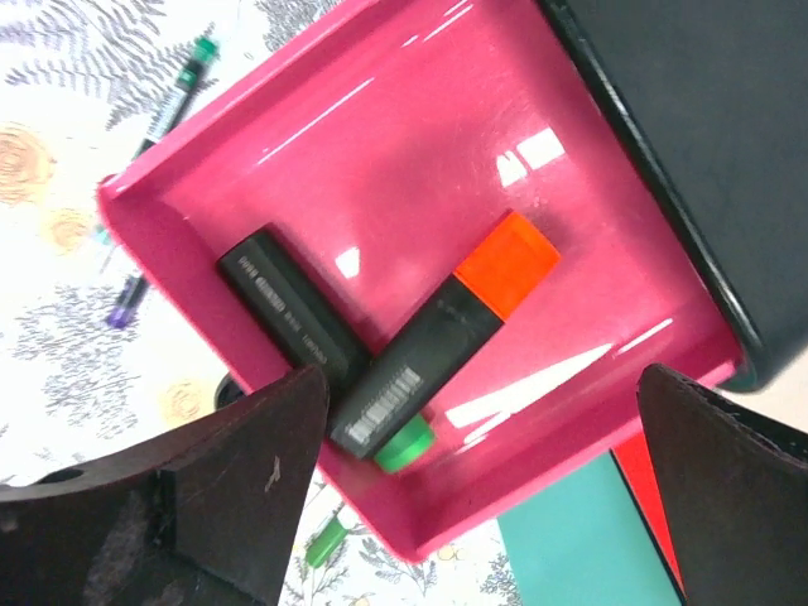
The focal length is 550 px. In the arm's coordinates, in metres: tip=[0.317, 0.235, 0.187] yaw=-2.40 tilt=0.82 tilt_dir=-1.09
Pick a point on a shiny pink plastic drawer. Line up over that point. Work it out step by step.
Shiny pink plastic drawer: at (361, 139)
Where the gripper would land: (448, 349)
Gap right in the image ≈ -0.028 m
Gap up in the image ≈ 0.075 m
Image right, in the arm's axes = (cos(yaw), sin(yaw)) = (cos(-2.40), sin(-2.40)) = (-0.737, -0.675)
Image up, in the arm's axes = (-sin(yaw), cos(yaw)) = (0.675, -0.737)
Move = gap right · image right + gap up · image up = -0.028 · (-0.737, -0.675) + 0.075 · (0.675, -0.737) = (0.071, -0.036) m
Target = tip + move = (0.317, 0.235) + (0.071, -0.036) = (0.388, 0.199) m
Distance to move = √(0.071² + (-0.036)²) = 0.080 m
Lined up to begin with (within 0.02 m)? 0.080 ≥ 0.02, so no
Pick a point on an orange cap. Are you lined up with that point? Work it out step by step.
Orange cap: at (508, 265)
Where the gripper would land: (448, 349)
Gap right in the image ≈ 0.021 m
Gap up in the image ≈ 0.029 m
Image right, in the arm's axes = (cos(yaw), sin(yaw)) = (cos(-2.40), sin(-2.40)) = (-0.737, -0.675)
Image up, in the arm's axes = (-sin(yaw), cos(yaw)) = (0.675, -0.737)
Move = gap right · image right + gap up · image up = 0.021 · (-0.737, -0.675) + 0.029 · (0.675, -0.737) = (0.004, -0.036) m
Target = tip + move = (0.317, 0.235) + (0.004, -0.036) = (0.321, 0.199) m
Distance to move = √(0.004² + (-0.036)²) = 0.036 m
Lined up (within 0.02 m)? 0.036 ≥ 0.02, so no
